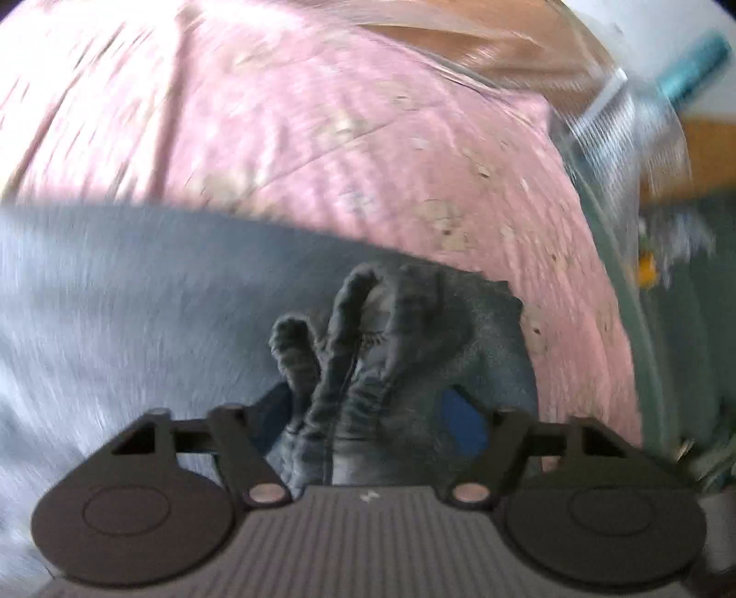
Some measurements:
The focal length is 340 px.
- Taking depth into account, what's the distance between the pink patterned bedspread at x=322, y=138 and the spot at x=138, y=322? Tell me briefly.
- Roughly 20.5 centimetres in a straight line.
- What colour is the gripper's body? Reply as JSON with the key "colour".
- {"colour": "black"}
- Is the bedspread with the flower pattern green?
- No, the flower-patterned bedspread is pink.
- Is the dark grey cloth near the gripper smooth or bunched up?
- It is bunched up, with a gathered, wrinkled edge.
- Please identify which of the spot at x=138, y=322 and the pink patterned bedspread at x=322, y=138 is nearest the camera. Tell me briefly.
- The spot at x=138, y=322 is in front.
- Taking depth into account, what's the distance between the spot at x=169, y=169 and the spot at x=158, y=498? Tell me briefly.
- ~21.8 centimetres
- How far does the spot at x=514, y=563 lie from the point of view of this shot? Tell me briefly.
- That's 4.2 centimetres.
